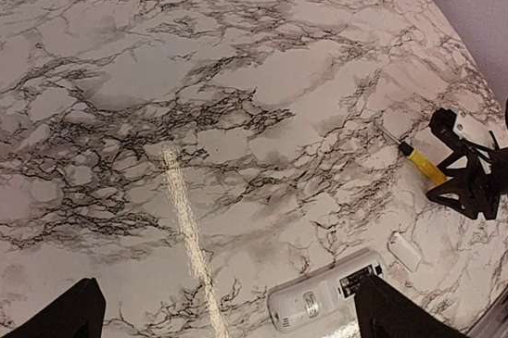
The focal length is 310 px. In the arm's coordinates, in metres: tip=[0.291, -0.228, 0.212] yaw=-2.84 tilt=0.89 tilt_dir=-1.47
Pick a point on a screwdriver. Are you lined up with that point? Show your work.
Screwdriver: at (423, 163)
Going straight down, the gripper lands at: (181, 285)
Error right in the image ~ 0.324 m
Error up in the image ~ 0.135 m
Image right, in the arm's axes = (cos(yaw), sin(yaw)) = (cos(-2.84), sin(-2.84)) = (-0.955, -0.297)
Image up, in the arm's axes = (-sin(yaw), cos(yaw)) = (0.297, -0.955)
Move = error right * image right + error up * image up = 0.324 * (-0.955, -0.297) + 0.135 * (0.297, -0.955) = (-0.269, -0.225) m
Goal = tip + move = (0.291, -0.228) + (-0.269, -0.225) = (0.022, -0.453) m
Length of the move = sqrt((-0.269)**2 + (-0.225)**2) = 0.351 m
Lined up (within 0.02 m)? 0.351 >= 0.02, so no
